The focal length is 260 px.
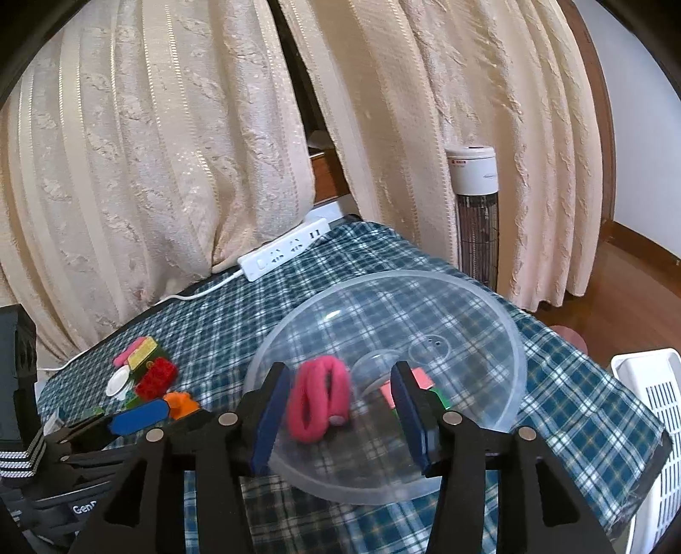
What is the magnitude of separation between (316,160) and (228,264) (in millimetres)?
292

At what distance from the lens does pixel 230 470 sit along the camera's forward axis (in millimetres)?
55

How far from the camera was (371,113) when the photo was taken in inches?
16.81

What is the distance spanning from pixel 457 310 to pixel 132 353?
46.8 cm

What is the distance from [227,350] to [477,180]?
1.771 feet

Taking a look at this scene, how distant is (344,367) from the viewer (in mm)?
219

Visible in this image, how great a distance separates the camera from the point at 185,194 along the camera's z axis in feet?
1.286

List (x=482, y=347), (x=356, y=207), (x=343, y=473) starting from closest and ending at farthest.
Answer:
(x=343, y=473)
(x=482, y=347)
(x=356, y=207)

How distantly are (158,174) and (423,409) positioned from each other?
1.655 feet

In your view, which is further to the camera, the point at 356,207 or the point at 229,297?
the point at 356,207

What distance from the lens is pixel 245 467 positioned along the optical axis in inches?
2.44

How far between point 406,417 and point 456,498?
46 millimetres

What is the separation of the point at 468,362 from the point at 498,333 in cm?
4.1

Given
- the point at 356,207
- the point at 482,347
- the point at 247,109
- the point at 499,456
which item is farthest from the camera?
the point at 356,207

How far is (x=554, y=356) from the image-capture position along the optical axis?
0.161 metres

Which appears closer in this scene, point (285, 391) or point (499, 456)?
point (499, 456)

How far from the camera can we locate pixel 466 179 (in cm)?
45.1

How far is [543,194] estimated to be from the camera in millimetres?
666

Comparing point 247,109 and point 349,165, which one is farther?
point 349,165

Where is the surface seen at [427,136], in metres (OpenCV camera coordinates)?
(0.152, -0.290, 0.384)

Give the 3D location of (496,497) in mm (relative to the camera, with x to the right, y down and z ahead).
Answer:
(94, 121, 104)

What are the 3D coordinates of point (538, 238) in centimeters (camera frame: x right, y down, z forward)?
(73.2, -22.7, 75.9)

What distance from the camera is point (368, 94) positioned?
1.304 feet
